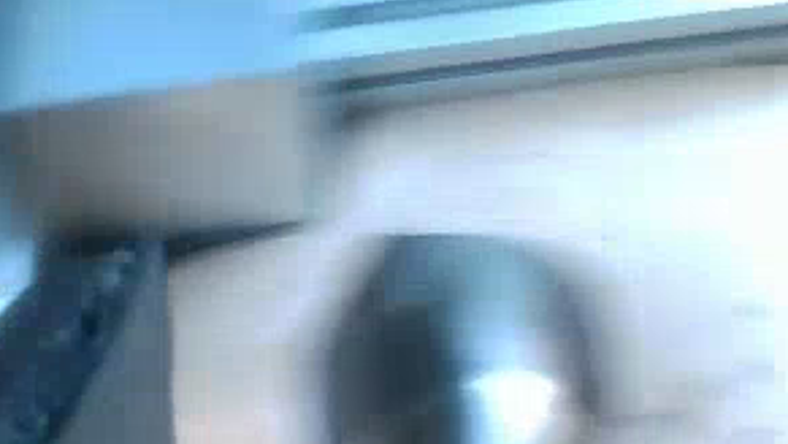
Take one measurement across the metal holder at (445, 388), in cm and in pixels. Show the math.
Real span ≈ 5.7 cm
Edge pixels: (327, 426), (589, 436)
Span in the image = sqrt((589 - 327)^2 + (436 - 426)^2) = 262 px
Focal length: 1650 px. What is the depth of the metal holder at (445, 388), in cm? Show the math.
Distance from the camera = focal length * real span / span in the image = 1650 * 5.7 / 262 = 35.9 cm
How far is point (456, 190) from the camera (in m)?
0.491
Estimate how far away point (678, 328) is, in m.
0.457
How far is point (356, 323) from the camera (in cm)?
36.8
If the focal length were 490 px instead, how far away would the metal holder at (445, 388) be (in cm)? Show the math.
Distance from the camera = focal length * real span / span in the image = 490 * 5.7 / 262 = 10.7 cm
